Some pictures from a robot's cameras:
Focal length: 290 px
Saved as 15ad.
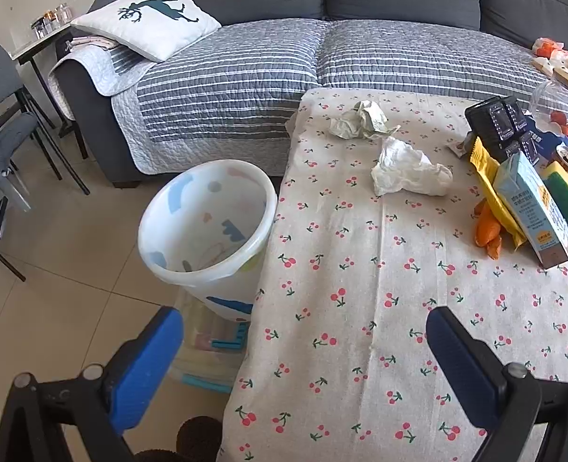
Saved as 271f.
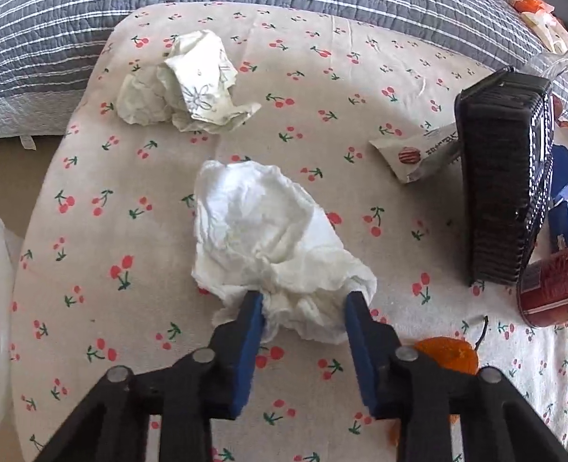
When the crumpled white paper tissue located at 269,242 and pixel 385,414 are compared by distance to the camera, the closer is pixel 385,414.
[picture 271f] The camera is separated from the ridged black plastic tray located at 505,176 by 9.9 centimeters.
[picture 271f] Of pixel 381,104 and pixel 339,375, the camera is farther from pixel 381,104.
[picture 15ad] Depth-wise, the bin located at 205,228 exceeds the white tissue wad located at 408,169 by 16.1 centimeters.
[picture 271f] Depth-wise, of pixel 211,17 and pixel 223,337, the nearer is pixel 223,337.
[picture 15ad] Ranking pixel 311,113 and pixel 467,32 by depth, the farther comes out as pixel 467,32.
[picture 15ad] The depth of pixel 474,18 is 65.4 centimeters.
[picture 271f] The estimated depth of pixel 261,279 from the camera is 11.7 centimeters.
